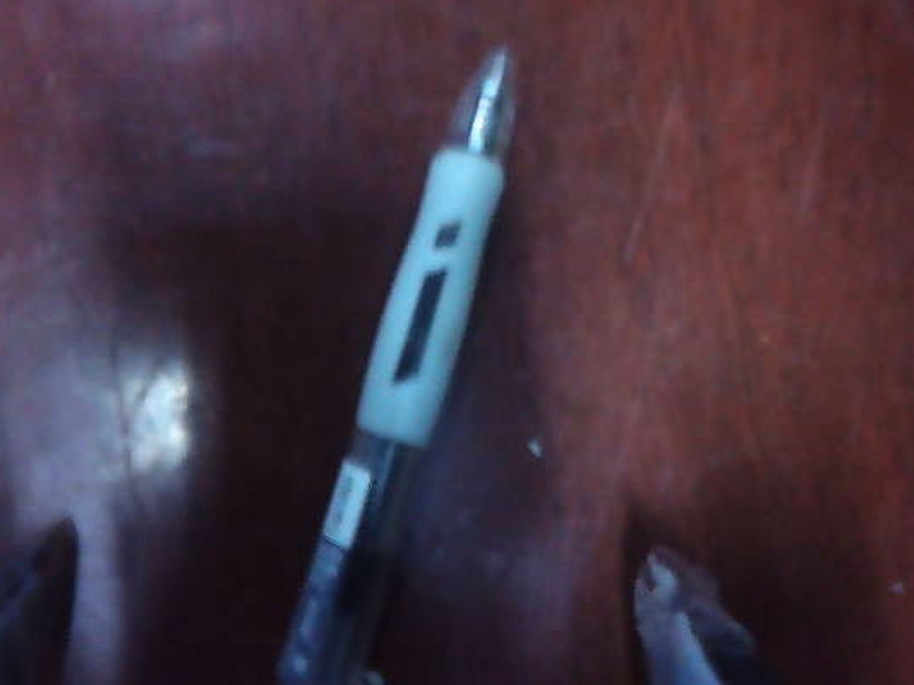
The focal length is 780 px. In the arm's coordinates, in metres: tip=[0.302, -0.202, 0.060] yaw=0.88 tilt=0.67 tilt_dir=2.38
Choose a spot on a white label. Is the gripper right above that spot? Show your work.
White label: at (352, 486)
Going straight down, the gripper lands at: (347, 580)
Error right in the picture ≈ 0.000 m
Error up in the picture ≈ 0.012 m
Picture right, in the arm's axes = (cos(yaw), sin(yaw)) = (cos(0.88), sin(0.88)) = (0.637, 0.771)
Picture up, in the arm's axes = (-sin(yaw), cos(yaw)) = (-0.771, 0.637)
Move = error right × picture right + error up × picture up = 0.000 × (0.637, 0.771) + 0.012 × (-0.771, 0.637) = (-0.009, 0.008) m
Goal = tip + move = (0.302, -0.202) + (-0.009, 0.008) = (0.293, -0.194) m
Distance to move = √((-0.009)² + 0.008²) = 0.012 m
Lined up (within 0.02 m)? 0.012 < 0.02, so yes
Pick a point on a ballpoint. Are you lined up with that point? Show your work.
Ballpoint: at (426, 316)
Going straight down, the gripper lands at: (347, 580)
Error right in the picture ≈ 0.009 m
Error up in the picture ≈ 0.033 m
Picture right, in the arm's axes = (cos(yaw), sin(yaw)) = (cos(0.88), sin(0.88)) = (0.637, 0.771)
Picture up, in the arm's axes = (-sin(yaw), cos(yaw)) = (-0.771, 0.637)
Move = error right × picture right + error up × picture up = 0.009 × (0.637, 0.771) + 0.033 × (-0.771, 0.637) = (-0.020, 0.028) m
Goal = tip + move = (0.302, -0.202) + (-0.020, 0.028) = (0.282, -0.174) m
Distance to move = √((-0.020)² + 0.028²) = 0.034 m
Lined up (within 0.02 m)? 0.034 ≥ 0.02, so no
